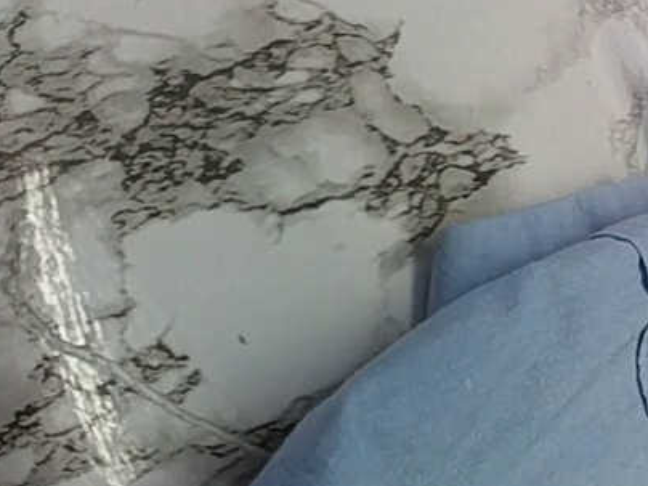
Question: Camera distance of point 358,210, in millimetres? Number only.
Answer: 121

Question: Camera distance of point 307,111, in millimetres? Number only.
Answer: 119

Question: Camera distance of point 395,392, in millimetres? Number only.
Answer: 102

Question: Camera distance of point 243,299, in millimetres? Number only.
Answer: 102

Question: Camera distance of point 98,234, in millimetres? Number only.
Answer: 89

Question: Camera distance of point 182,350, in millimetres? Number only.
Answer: 93

